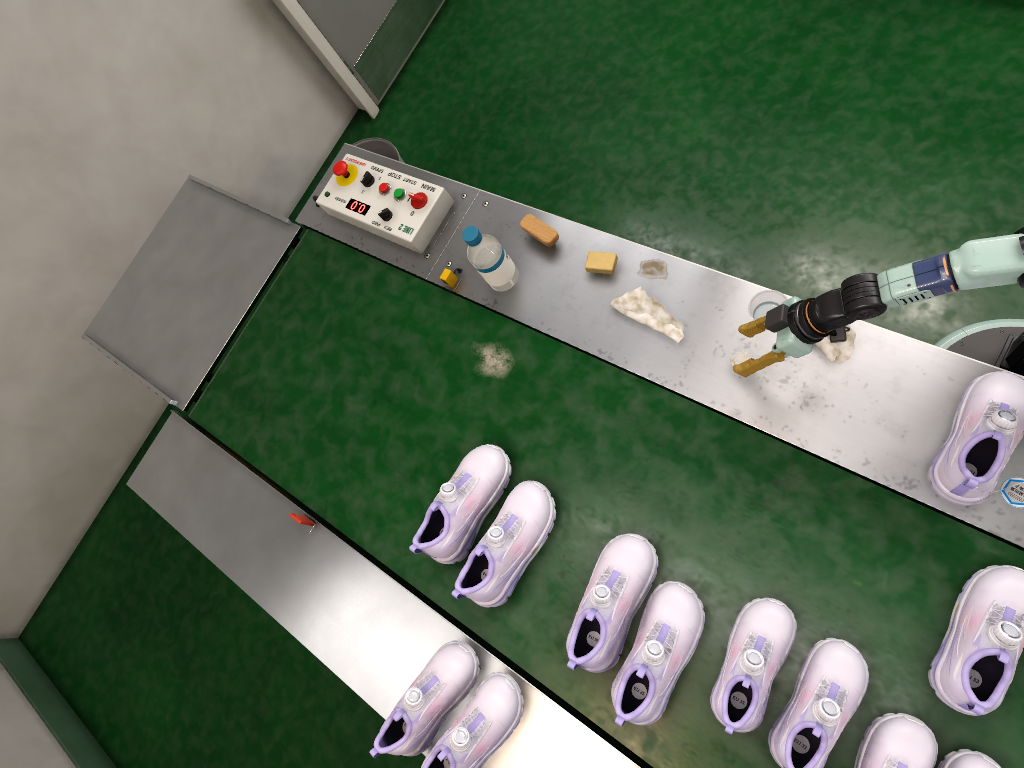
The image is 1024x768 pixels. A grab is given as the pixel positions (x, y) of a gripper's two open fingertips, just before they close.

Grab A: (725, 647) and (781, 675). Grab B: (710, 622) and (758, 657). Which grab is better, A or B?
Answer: A

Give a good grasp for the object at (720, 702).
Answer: [[725, 648], [778, 681]]

